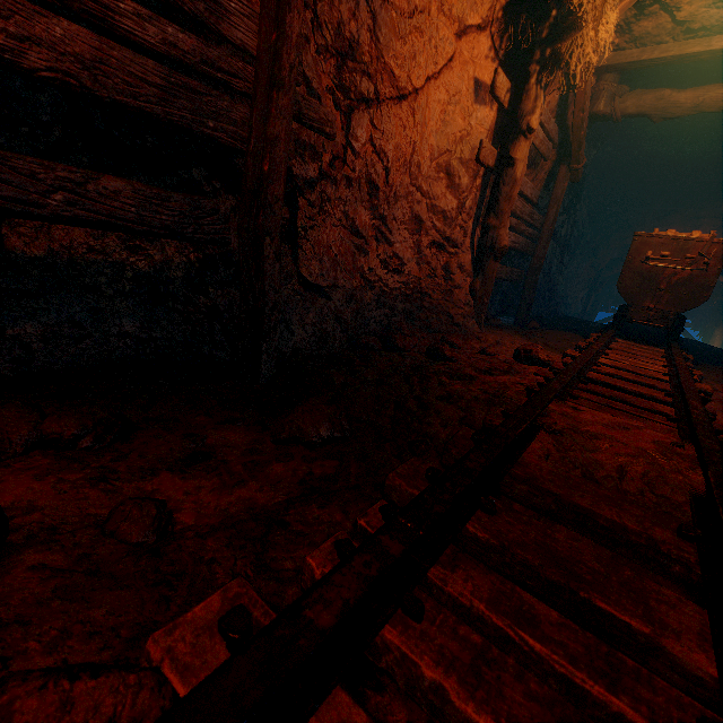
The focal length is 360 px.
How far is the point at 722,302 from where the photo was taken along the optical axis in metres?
13.9

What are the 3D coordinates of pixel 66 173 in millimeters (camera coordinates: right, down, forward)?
(-1270, -808, 1554)

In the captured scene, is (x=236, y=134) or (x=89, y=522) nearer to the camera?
(x=89, y=522)

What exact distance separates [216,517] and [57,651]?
20.3 inches

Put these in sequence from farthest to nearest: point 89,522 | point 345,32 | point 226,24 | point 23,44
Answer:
point 345,32 > point 226,24 > point 23,44 > point 89,522

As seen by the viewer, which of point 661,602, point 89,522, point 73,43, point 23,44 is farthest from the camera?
point 73,43

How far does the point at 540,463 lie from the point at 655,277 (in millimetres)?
4855

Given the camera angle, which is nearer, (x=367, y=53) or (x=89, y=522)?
(x=89, y=522)

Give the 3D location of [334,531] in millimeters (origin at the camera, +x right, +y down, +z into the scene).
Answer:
(-94, 604, 1283)

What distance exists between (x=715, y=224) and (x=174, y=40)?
47.4ft

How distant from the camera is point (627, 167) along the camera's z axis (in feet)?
31.9

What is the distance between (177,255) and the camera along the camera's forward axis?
2.43 m

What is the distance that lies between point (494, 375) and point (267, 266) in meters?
1.81

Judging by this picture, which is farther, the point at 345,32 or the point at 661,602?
the point at 345,32

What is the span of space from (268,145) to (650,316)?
524 centimetres

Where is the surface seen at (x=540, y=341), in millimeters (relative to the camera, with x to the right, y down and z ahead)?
(2838, -313, 5730)

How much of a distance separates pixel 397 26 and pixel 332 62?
0.81m

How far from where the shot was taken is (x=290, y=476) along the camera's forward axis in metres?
1.56

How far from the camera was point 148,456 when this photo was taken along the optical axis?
4.93 feet

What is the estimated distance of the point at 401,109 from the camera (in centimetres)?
332

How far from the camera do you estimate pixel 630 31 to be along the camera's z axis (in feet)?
16.7

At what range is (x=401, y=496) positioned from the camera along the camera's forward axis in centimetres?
122

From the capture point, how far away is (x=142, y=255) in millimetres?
2295
